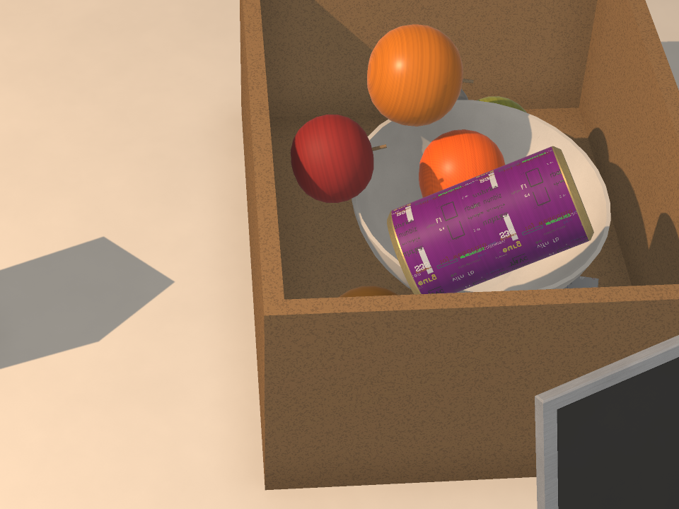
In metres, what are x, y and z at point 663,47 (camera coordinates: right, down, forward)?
(0.291, -0.186, 1.446)

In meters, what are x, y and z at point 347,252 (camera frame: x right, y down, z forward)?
(0.006, -0.001, 1.241)

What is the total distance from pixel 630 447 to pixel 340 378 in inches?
7.41

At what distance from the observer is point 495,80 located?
4.423 ft

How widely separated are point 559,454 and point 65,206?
0.528 metres

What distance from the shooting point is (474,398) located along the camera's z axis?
1031 millimetres

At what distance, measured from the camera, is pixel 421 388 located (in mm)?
1020

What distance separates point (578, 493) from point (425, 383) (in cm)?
13.8

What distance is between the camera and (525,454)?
1077 mm

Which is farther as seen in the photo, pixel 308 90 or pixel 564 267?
pixel 308 90

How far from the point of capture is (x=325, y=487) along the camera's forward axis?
1.083 m

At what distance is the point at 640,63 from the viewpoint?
46.35 inches

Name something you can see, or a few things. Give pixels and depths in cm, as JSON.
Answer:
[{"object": "can", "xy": [489, 225], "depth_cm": 102.2}]

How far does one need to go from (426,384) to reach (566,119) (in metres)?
0.421

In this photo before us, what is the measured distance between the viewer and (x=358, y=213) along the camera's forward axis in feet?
3.682

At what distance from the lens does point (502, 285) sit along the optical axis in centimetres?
117.5

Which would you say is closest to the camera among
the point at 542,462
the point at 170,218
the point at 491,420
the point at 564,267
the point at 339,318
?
the point at 542,462
